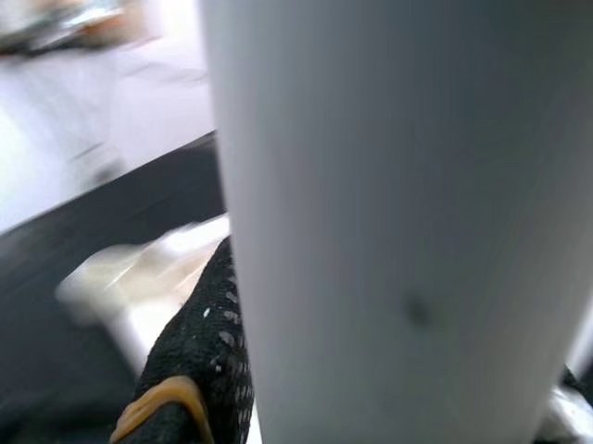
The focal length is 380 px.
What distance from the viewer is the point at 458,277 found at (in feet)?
0.155

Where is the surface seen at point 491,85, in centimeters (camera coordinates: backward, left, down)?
(-3.9, -2.0, -1.4)

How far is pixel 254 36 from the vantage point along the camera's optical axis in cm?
4.4

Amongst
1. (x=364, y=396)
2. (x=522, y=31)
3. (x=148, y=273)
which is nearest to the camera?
(x=522, y=31)

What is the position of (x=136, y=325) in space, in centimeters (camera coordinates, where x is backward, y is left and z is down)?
(-30.2, 13.3, 8.8)

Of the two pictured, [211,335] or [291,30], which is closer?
[291,30]

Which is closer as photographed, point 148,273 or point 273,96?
point 273,96

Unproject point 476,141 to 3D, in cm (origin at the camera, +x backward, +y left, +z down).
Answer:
(-4.1, -2.0, -0.8)

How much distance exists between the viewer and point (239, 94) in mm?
49

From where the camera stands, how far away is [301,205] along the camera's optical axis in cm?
5.0

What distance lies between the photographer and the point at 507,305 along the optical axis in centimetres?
5.0

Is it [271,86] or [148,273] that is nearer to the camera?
[271,86]

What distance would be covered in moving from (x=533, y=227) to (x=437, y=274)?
1.3 cm

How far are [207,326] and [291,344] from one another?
1.6cm

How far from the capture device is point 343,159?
4.5 centimetres

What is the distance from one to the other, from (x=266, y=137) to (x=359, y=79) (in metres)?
0.014

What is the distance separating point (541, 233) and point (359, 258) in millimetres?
23

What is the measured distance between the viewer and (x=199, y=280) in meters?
0.078

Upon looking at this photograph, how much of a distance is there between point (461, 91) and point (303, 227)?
0.082ft

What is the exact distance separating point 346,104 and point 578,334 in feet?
0.181

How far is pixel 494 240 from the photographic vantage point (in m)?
0.045

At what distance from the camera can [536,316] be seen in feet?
0.171

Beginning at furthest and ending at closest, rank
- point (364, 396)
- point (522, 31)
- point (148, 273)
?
point (148, 273)
point (364, 396)
point (522, 31)
